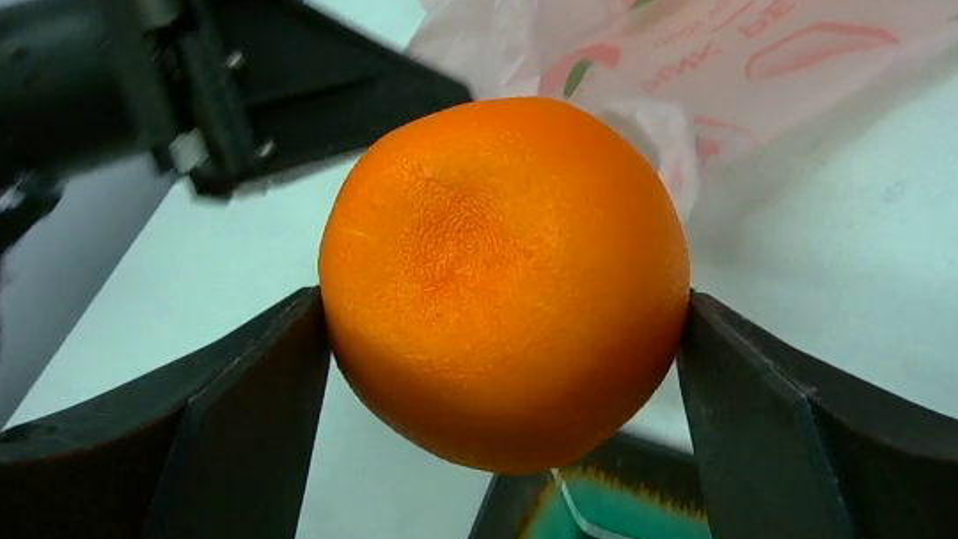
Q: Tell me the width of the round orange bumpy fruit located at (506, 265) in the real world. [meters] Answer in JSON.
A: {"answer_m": 0.069}
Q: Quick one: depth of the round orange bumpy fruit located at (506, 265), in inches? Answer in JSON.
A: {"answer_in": 4.7}
